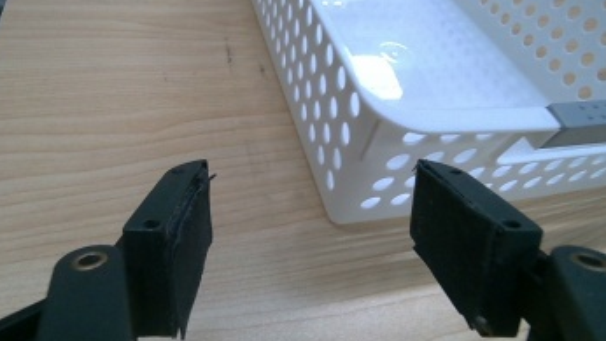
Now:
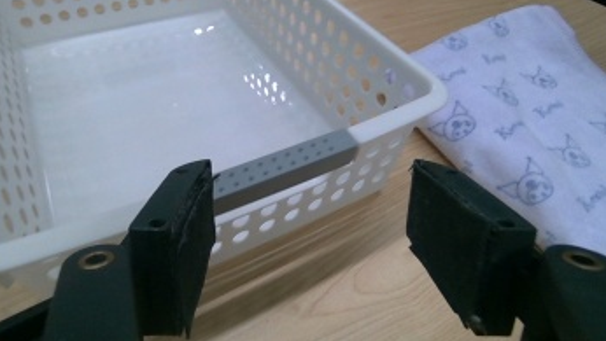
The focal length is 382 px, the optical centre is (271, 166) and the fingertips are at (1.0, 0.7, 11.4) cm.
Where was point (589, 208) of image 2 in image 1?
out of view
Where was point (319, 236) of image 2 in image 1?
[558, 211]
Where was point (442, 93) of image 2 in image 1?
out of view
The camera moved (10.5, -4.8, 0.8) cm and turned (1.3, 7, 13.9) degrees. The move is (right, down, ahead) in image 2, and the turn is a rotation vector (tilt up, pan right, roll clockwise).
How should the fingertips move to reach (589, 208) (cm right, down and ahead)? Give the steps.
Same point in image 1: out of view, so can't triangulate
Estimated depth ≈ 21.6 cm
Right of the camera ≈ 18.2 cm
Down from the camera ≈ 2.4 cm
From the fingertips = (right, down, depth) − fingertips = (18.2, 2.4, 21.6) − (1.0, 0.7, 11.4) = (17.2, 1.7, 10.2) cm
Between the fingers? no
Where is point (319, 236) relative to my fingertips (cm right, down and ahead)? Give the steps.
Same point in image 1: (558, 211)
Lens distortion: small
Corrected for the turn = (558, 211) rotated by (-1.3, -7, -13.9) degrees = (494, 156)
Disparity in x = 494 − 319 = 175 px
Pixels from centre = 494 − 271 = 223 px
Depth = (focal length × move right − pixels from centre × move ahead) ÷ disparity = (382 × 10.5 − 223 × 0.8) ÷ 175 = (4011 − 178.4) ÷ 175 = 3832.6 ÷ 175 = 21.9 cm
Right of the camera = (x − centre x) × depth ÷ focal length = (319 − 271) × 21.9 ÷ 382 = 2.8 cm
Down from the camera = (y − centre y) × depth ÷ focal length = (236 − 166) × 21.9 ÷ 382 = 4.0 cm
From the fingertips = (right, down, depth) − fingertips = (2.8, 4.0, 21.9) − (1.0, 0.7, 11.4) = (1.8, 3.3, 10.5) cm
Between the fingers? no
